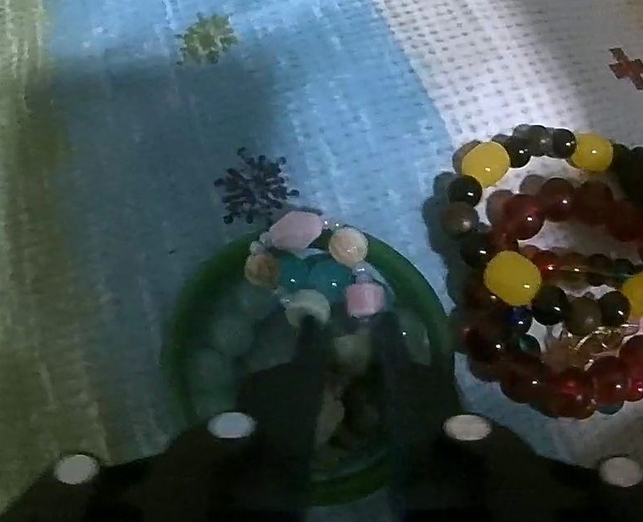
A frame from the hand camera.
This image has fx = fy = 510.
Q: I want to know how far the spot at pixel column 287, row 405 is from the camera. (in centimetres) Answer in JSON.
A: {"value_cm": 9.0}
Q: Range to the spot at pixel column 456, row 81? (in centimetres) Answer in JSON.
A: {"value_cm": 14.7}
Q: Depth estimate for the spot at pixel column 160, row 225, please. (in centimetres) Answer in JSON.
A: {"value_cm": 13.6}
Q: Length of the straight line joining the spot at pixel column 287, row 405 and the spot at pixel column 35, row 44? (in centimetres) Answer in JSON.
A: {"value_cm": 15.2}
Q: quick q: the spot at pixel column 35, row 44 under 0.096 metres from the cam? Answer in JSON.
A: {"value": false}
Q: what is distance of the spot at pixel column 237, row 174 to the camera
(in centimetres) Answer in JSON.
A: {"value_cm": 14.0}
